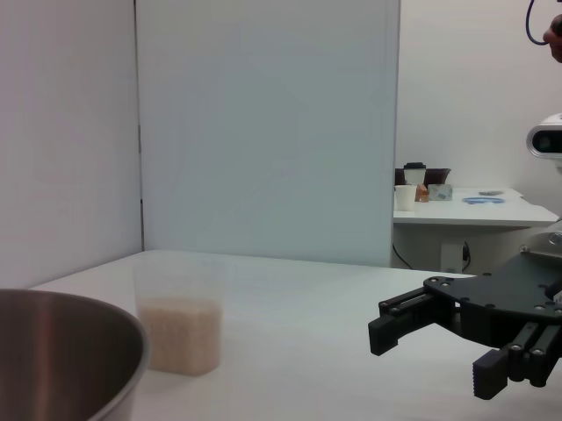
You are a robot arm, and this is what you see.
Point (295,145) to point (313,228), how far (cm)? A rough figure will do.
Close to 13cm.
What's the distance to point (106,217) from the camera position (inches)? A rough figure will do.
Somewhere near 31in.
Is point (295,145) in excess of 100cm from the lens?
No
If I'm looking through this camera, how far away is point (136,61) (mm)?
It's about 835mm away.
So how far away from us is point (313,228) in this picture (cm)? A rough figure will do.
It's about 79cm away.
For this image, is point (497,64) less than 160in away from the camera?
Yes
